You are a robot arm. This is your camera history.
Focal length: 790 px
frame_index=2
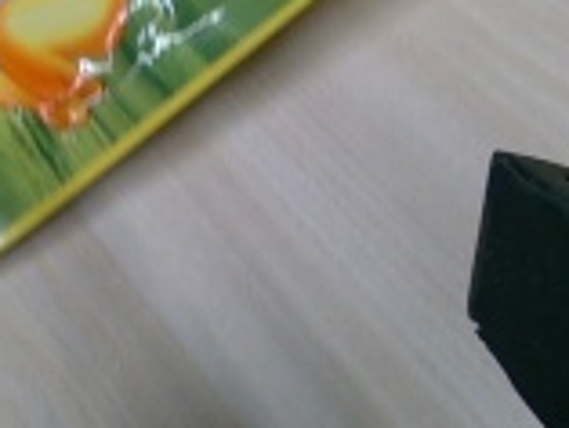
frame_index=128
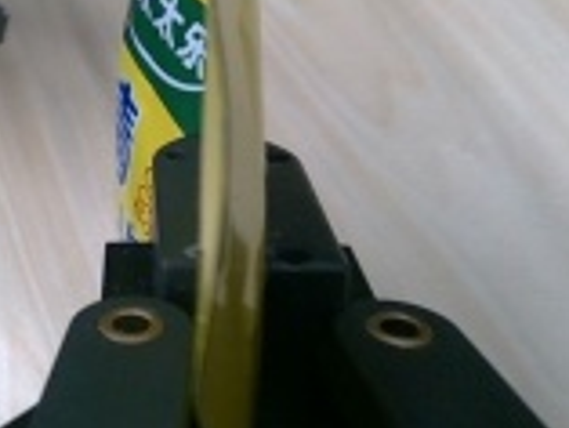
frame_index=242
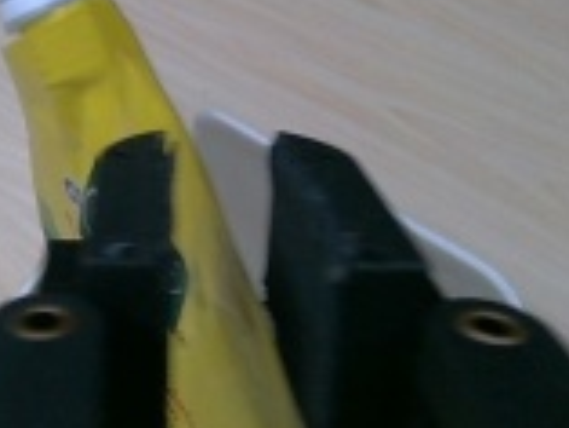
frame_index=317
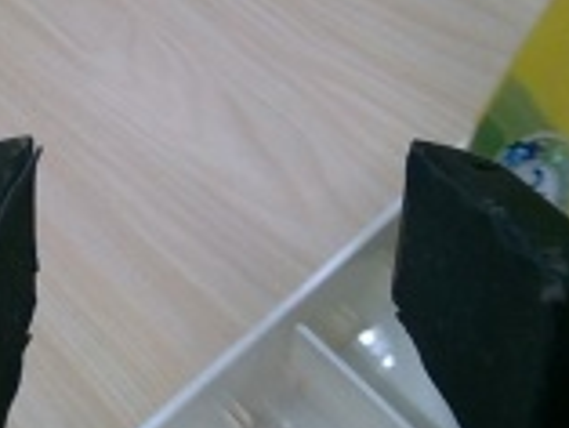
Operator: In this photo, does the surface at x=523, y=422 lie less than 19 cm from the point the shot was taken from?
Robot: Yes.
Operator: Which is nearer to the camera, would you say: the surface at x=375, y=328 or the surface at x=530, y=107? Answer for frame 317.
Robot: surface at x=530, y=107
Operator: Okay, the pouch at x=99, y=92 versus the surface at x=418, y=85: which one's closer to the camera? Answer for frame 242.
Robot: pouch at x=99, y=92
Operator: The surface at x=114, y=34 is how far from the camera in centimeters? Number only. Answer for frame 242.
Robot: 13.7
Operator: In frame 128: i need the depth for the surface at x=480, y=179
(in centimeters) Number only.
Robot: 30.3
